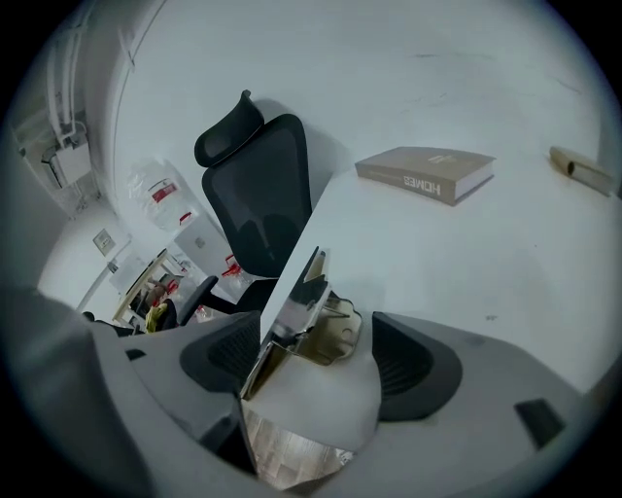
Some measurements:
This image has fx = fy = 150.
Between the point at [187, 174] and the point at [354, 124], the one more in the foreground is the point at [354, 124].
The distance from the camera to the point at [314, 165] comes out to 551 millimeters.
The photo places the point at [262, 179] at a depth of 490 millimeters.
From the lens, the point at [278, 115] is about 438 millimeters away.
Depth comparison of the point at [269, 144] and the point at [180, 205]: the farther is the point at [180, 205].
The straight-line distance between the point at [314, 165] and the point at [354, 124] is 216 millimeters.
